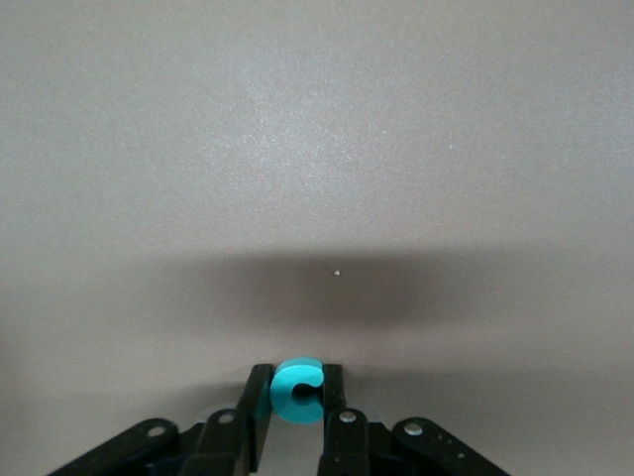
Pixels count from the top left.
What's the camera's distance to point 118,349? No need to be exact.
153 mm
What's the camera depth reading for point 237,35? No need to be exact.
143 mm
What's the camera depth reading for point 321,320? No need to be exact.
152 mm
depth of point 236,121
No need to be exact.
146 mm
From where this photo was taken, how far away is point 524,25? No need to be exact.
143 mm
